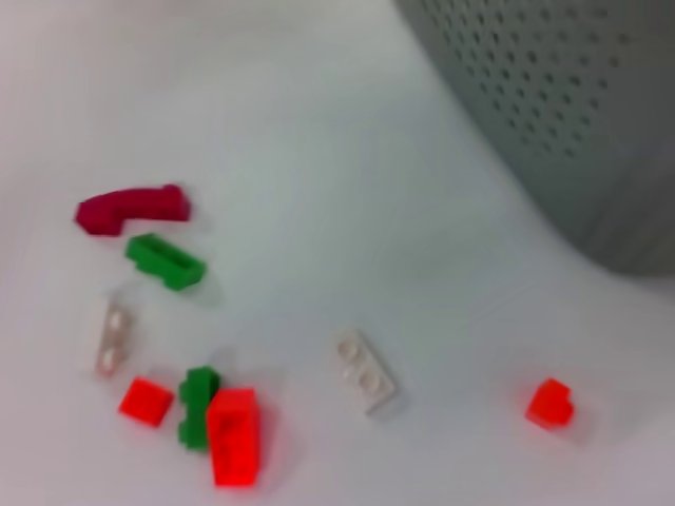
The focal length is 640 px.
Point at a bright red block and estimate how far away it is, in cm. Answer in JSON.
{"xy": [146, 403], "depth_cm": 26.2}
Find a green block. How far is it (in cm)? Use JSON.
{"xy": [158, 258], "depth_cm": 27.9}
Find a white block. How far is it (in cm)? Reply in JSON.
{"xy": [371, 385], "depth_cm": 26.4}
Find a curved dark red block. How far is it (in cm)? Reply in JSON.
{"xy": [101, 215], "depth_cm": 29.1}
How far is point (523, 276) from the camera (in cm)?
27.8
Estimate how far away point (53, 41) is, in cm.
35.1
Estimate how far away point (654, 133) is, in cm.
18.8
